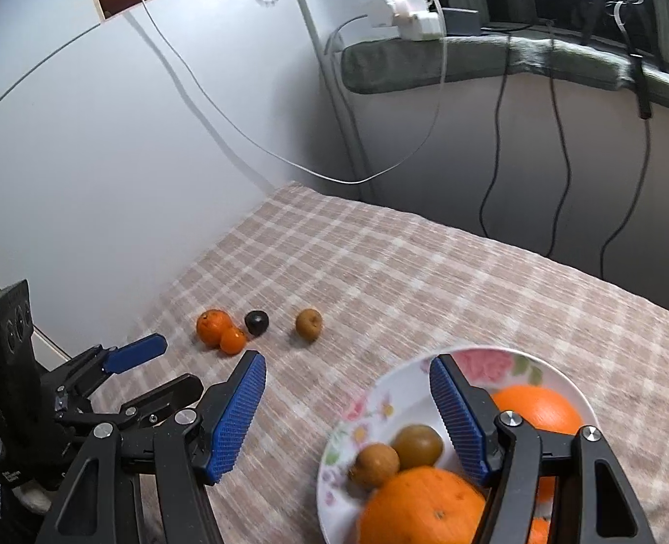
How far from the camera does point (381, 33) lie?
37.4 cm

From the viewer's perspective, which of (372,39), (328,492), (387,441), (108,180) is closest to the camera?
(328,492)

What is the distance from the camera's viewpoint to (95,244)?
1.030 ft

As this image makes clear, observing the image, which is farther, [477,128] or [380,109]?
[380,109]

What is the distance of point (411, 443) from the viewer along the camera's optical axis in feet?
0.507

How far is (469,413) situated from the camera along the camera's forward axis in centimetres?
7.5

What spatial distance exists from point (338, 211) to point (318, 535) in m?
0.365

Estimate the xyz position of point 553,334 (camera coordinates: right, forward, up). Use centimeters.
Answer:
(18.0, 19.7, -5.1)

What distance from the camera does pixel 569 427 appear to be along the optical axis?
0.327 ft

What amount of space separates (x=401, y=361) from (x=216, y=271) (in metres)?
0.280

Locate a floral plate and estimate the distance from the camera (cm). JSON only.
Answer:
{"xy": [383, 391], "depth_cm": 18.6}

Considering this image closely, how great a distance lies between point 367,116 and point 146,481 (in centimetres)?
60.3

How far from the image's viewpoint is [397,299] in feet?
0.904

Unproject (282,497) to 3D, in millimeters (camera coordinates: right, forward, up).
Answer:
(-39, 172, -163)

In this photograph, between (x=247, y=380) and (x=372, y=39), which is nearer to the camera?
(x=247, y=380)

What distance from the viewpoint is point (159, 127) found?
1.061 feet

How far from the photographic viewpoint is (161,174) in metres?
0.354

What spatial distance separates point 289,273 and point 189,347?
0.145 metres
